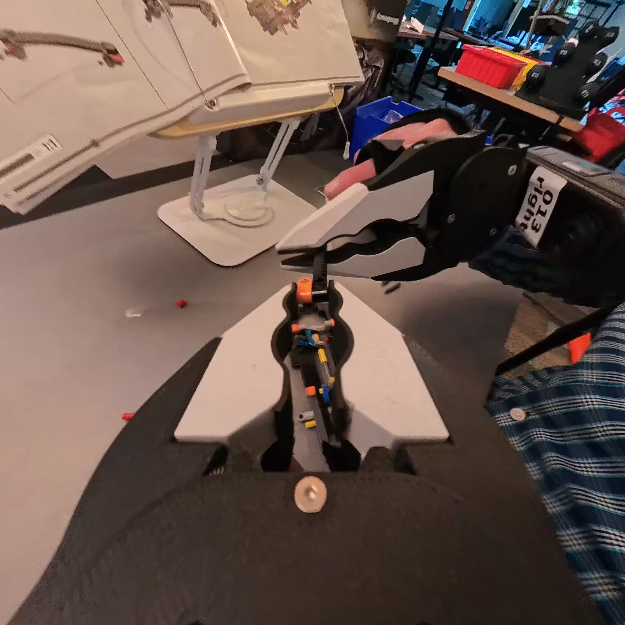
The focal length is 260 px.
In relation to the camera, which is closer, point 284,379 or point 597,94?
point 284,379

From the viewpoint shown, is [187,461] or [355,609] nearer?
[355,609]

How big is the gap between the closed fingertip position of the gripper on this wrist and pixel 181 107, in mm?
207

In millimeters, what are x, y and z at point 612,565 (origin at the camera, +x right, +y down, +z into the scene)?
(170, 144, 149)

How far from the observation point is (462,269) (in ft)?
1.526

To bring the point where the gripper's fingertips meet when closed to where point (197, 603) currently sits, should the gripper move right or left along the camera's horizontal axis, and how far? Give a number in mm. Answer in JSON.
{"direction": "left", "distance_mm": 17}

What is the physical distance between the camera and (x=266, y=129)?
1.703 ft

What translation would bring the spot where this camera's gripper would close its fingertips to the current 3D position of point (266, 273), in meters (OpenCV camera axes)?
(-0.065, -0.039, 0.215)

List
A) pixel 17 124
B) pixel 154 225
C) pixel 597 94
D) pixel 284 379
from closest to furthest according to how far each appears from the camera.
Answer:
pixel 284 379 < pixel 17 124 < pixel 154 225 < pixel 597 94

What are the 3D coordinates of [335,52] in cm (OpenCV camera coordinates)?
(3.2, -35.9, 36.2)

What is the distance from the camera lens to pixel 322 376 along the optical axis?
0.291 metres

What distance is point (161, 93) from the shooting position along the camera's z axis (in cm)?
21.5

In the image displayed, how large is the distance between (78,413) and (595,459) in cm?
39.4

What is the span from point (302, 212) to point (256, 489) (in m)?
0.468

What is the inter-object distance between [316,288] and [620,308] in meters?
0.309

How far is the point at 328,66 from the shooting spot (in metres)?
0.352

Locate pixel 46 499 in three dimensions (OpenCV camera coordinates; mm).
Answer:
(-193, 136, 191)

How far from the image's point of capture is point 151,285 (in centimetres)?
31.8

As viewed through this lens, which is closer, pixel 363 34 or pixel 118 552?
pixel 118 552

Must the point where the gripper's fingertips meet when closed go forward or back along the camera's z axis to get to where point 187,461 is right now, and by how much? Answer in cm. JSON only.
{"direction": "back", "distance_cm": 9.4}

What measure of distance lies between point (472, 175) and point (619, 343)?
19.2cm

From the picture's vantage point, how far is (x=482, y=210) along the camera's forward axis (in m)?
0.174

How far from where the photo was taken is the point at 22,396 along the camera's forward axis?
0.225m

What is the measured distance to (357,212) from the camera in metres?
0.156

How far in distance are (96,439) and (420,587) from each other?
273mm

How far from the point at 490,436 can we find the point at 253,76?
36.1 cm

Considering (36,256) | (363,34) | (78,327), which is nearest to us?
(78,327)
